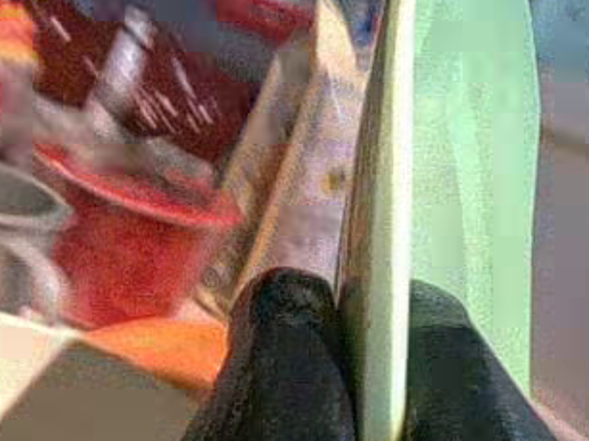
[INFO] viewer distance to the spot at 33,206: 37 cm
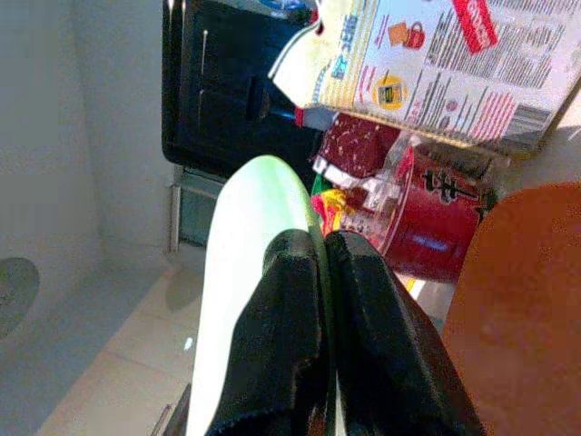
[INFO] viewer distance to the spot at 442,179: 31 cm
